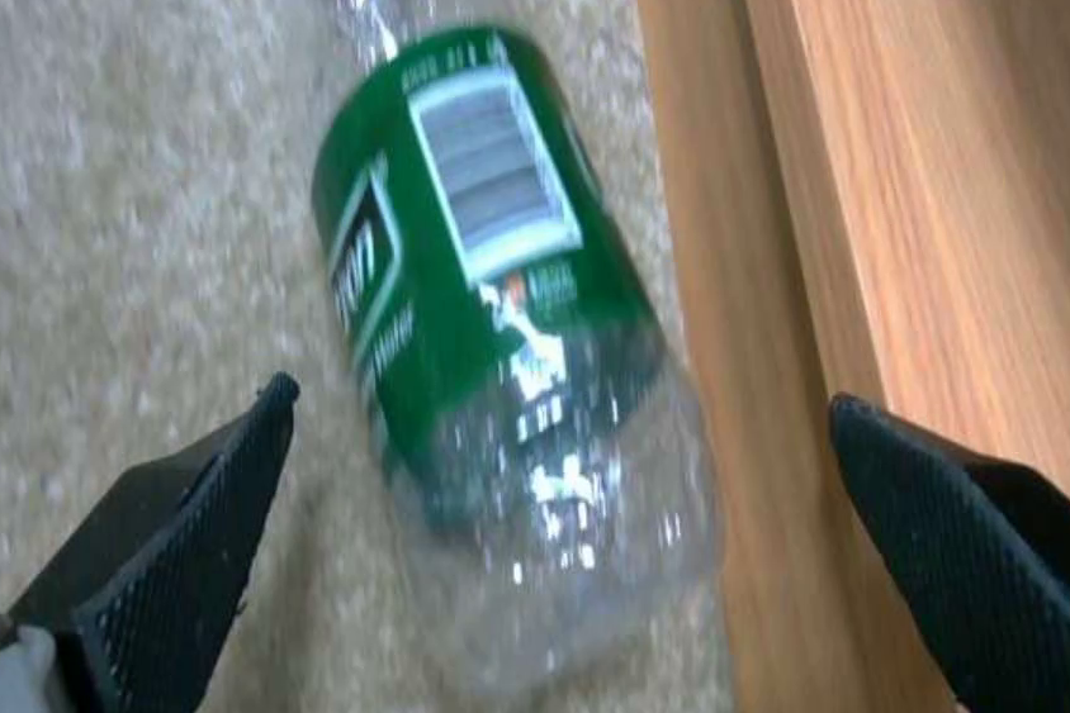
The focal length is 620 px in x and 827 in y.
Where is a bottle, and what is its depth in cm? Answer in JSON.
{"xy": [535, 417], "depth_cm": 9.9}
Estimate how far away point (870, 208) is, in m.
0.128
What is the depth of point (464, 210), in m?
0.105
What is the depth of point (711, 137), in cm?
18.6
